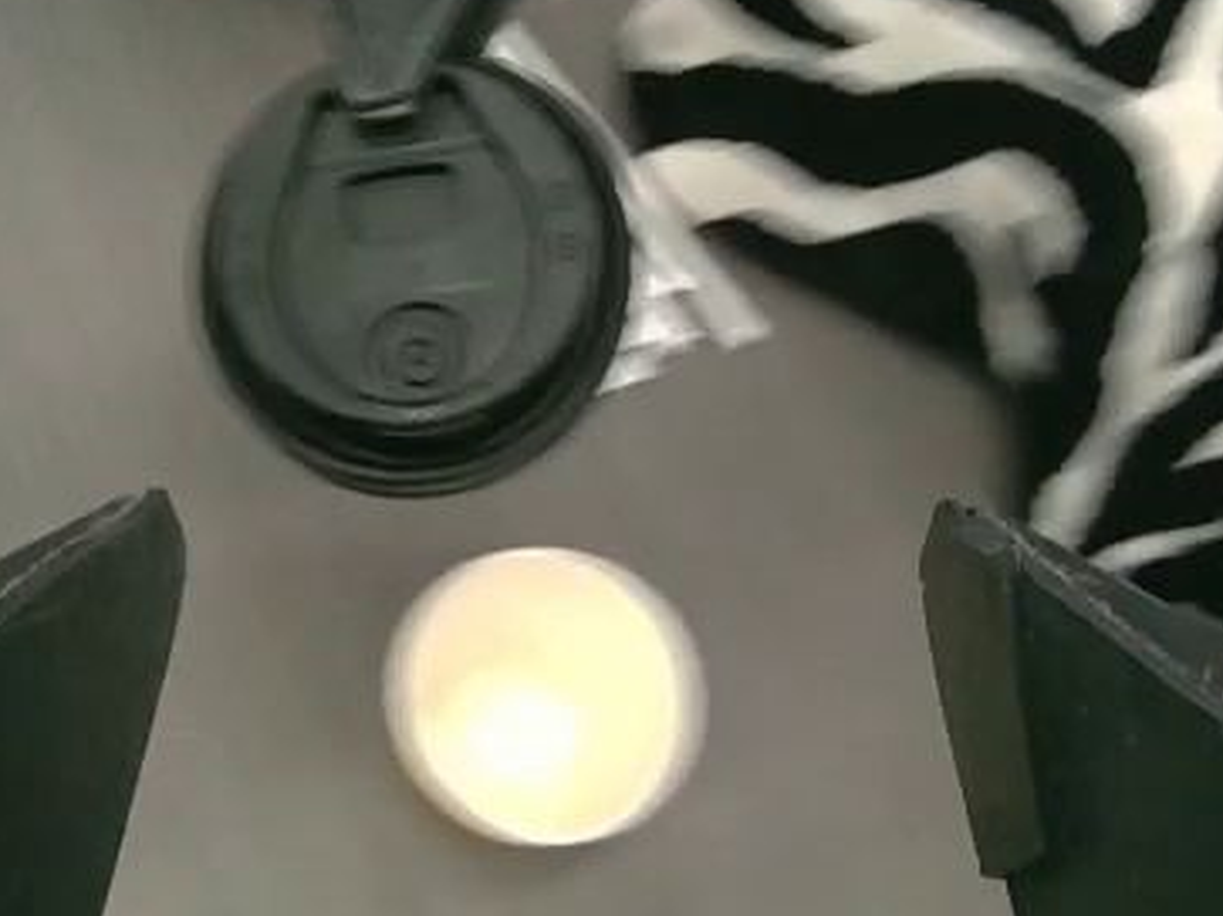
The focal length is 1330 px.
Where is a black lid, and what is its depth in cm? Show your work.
Location: (413, 295)
Edge pixels: (204, 278), (630, 278)
Apparent span = 630 - 204 = 426 px
Actual span: about 7.8 cm
Distance from the camera = focal length * actual span / apparent span = 1330 * 7.8 / 426 = 24.4 cm
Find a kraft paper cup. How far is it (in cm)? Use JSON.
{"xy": [542, 670], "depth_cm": 43.0}
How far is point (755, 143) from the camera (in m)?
0.583
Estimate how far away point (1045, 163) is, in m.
0.515
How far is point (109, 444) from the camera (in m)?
0.481
